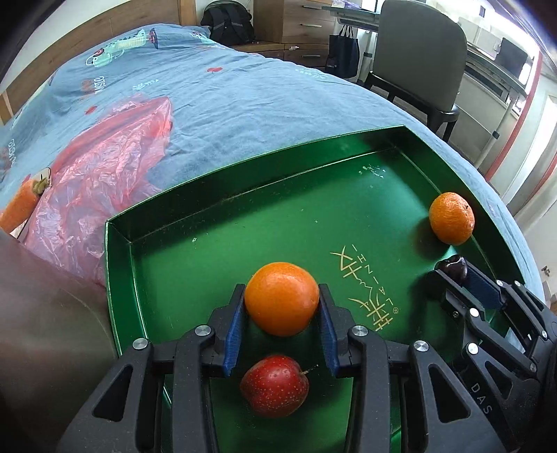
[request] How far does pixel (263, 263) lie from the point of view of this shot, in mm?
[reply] 140
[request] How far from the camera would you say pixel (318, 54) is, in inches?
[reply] 45.1
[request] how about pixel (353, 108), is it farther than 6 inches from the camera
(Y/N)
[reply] Y.
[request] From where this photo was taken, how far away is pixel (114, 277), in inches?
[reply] 4.2
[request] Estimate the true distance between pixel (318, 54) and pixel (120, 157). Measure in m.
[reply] 1.665
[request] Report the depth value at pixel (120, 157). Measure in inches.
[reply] 6.0
